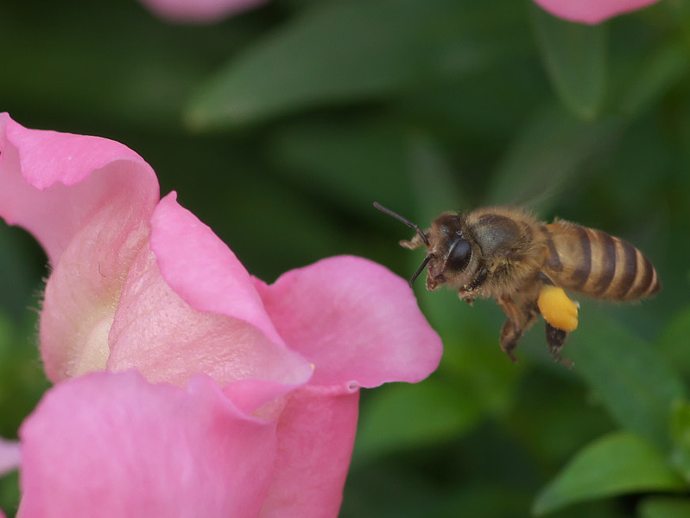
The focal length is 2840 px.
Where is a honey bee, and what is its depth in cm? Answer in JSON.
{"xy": [527, 268], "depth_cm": 14.2}
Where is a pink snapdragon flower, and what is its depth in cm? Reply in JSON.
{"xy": [196, 349], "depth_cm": 11.9}
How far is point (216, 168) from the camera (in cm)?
20.2
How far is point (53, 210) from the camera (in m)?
0.125
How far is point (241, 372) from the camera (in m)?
0.118
